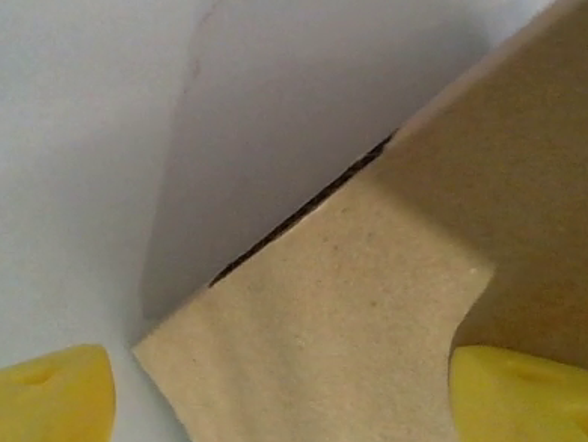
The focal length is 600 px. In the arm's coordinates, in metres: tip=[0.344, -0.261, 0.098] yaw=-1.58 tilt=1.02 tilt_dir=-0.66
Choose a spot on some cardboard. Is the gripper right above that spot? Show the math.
Cardboard: at (573, 187)
Where the gripper would land: (61, 359)
Error right in the picture: about 0.003 m
Error up in the picture: about 0.022 m
Picture right, in the arm's axes = (cos(yaw), sin(yaw)) = (cos(-1.58), sin(-1.58)) = (-0.009, -1.000)
Picture up, in the arm's axes = (-sin(yaw), cos(yaw)) = (1.000, -0.009)
Move = error right * picture right + error up * picture up = 0.003 * (-0.009, -1.000) + 0.022 * (1.000, -0.009) = (0.022, -0.003) m
Target = tip + move = (0.344, -0.261) + (0.022, -0.003) = (0.366, -0.264) m
Length of the move = sqrt(0.022^2 + (-0.003)^2) = 0.022 m
Lined up (within 0.02 m)? 0.022 >= 0.02, so no
